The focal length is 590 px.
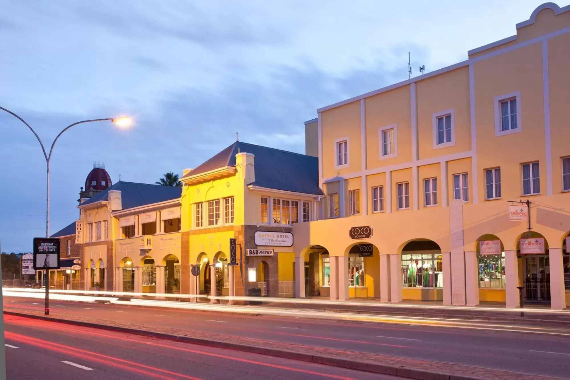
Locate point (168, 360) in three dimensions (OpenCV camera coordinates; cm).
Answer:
(-251, 367, 1267)

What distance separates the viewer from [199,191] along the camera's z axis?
41656 mm

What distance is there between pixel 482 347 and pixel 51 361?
33.0 ft

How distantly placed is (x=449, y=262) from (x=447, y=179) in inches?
205

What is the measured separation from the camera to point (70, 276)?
62188 mm

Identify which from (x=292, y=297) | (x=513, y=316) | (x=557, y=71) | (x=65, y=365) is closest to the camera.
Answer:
(x=65, y=365)

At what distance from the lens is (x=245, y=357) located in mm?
12914

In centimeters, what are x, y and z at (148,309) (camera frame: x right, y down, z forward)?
(-786, 690, 3384)

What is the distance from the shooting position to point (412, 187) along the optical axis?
3425 cm

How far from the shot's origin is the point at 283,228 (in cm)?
3878

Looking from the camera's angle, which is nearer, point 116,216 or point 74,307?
point 74,307

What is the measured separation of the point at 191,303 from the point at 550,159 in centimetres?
2150

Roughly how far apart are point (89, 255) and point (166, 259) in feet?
37.5

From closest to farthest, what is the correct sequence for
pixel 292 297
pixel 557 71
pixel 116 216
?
pixel 557 71 → pixel 292 297 → pixel 116 216

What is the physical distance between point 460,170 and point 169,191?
38.0 metres

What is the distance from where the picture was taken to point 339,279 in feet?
116

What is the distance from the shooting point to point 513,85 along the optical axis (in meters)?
29.3

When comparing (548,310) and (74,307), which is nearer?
(548,310)

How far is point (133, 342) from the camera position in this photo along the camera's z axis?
16.3 metres

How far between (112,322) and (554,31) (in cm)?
2384

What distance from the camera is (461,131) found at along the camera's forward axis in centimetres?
3167

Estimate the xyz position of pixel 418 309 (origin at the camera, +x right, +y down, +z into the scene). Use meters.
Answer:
(6.17, 5.55, 27.22)

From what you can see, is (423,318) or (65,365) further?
(423,318)
